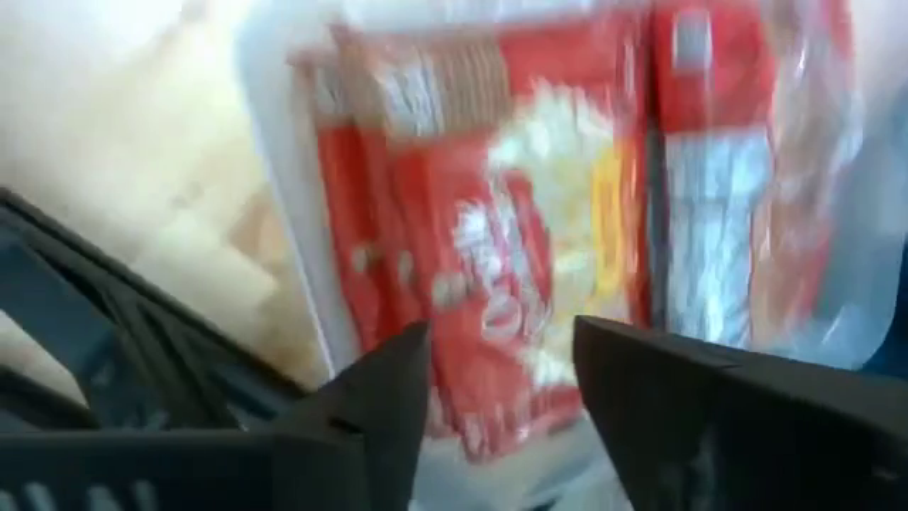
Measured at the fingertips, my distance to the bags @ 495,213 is 5 centimeters.
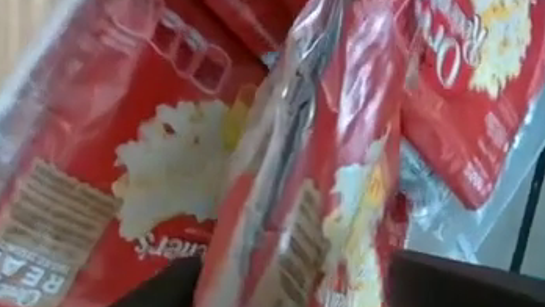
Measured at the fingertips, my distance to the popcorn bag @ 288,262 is 1 centimeter.
